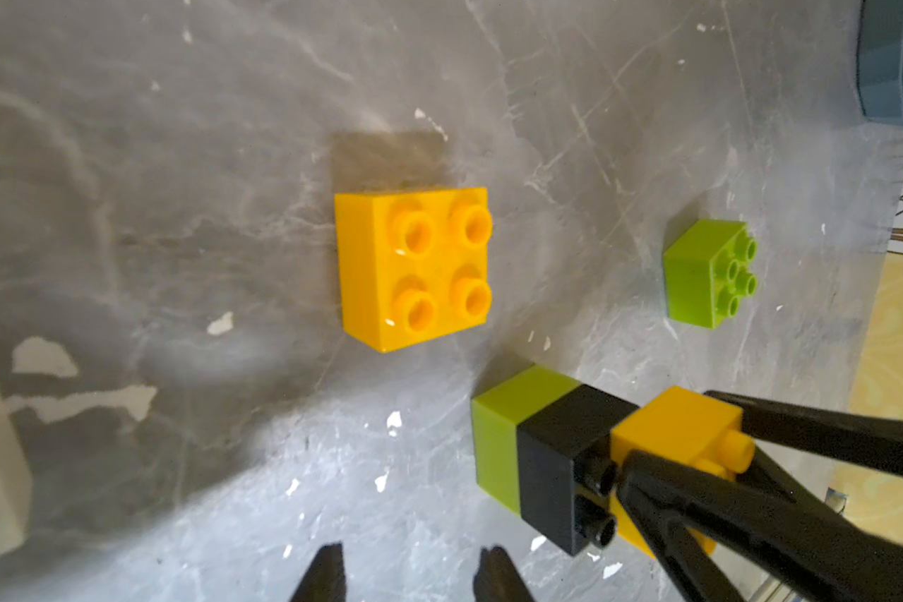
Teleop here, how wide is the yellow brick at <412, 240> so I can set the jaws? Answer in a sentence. Width-wise, the yellow brick at <412, 240> comes in at 3.5 centimetres.
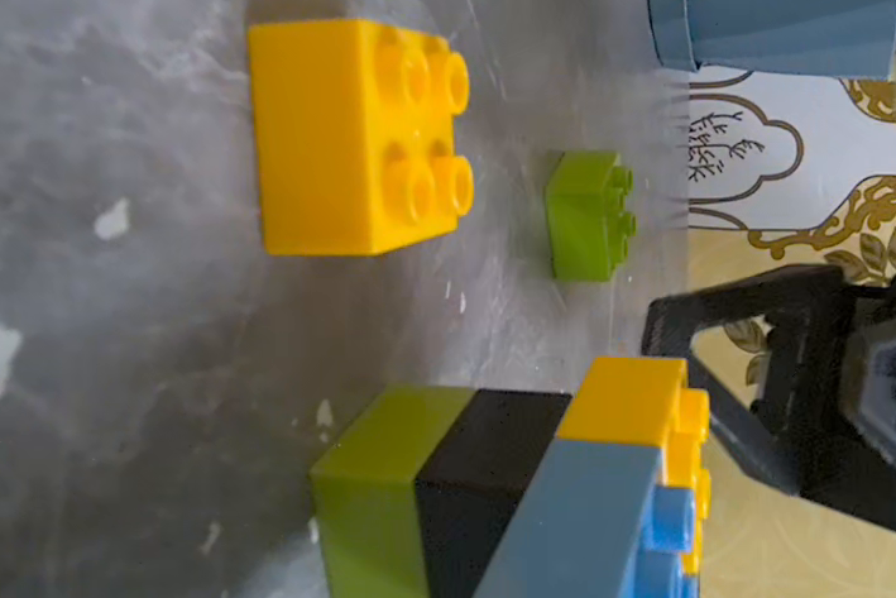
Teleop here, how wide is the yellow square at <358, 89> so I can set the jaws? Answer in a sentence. Width-wise, the yellow square at <358, 89> comes in at 3.2 centimetres.
